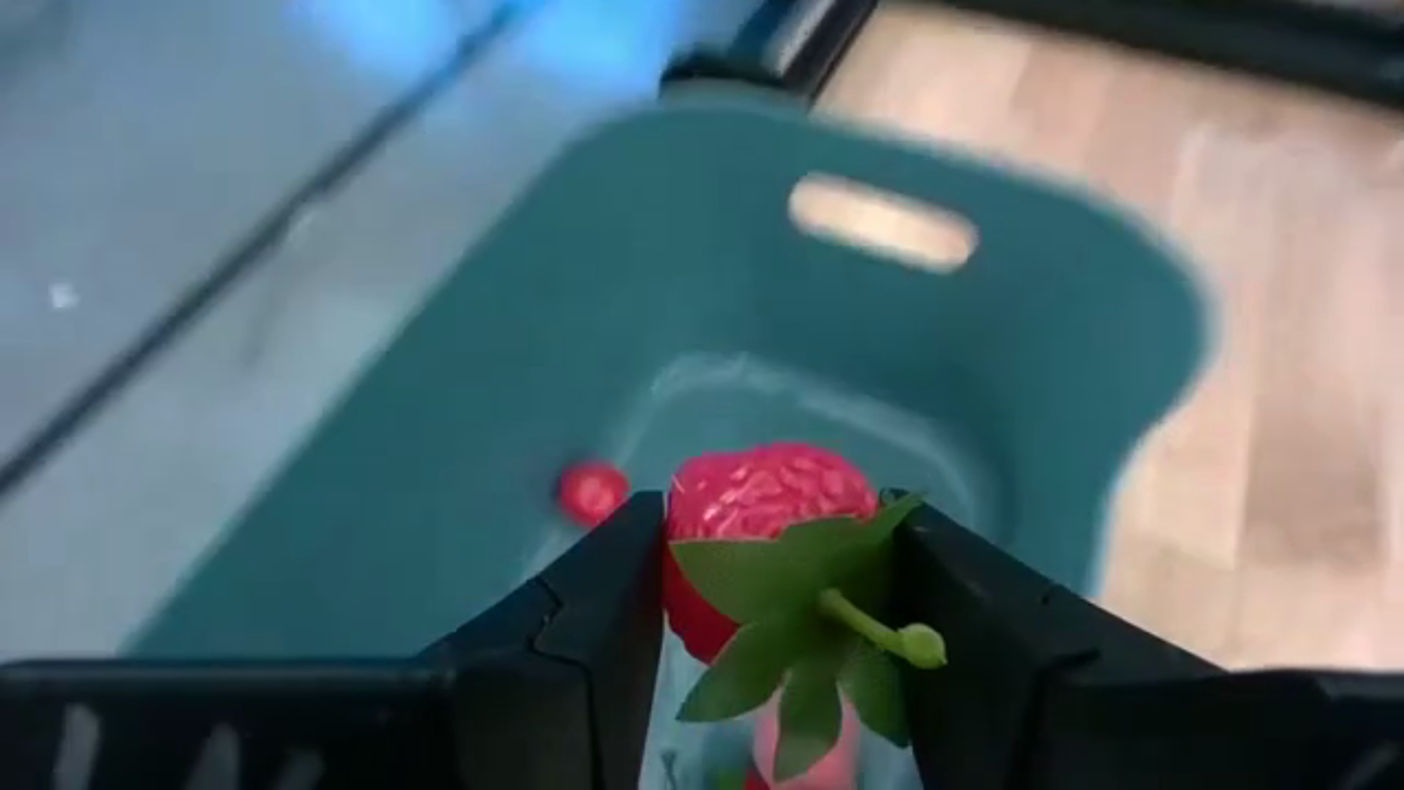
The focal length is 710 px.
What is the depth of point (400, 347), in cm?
17.9
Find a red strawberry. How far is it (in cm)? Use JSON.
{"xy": [773, 486], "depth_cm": 9.5}
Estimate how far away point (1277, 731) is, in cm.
3.6
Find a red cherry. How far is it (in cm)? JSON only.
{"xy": [593, 492], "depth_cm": 25.9}
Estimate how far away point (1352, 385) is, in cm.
29.9
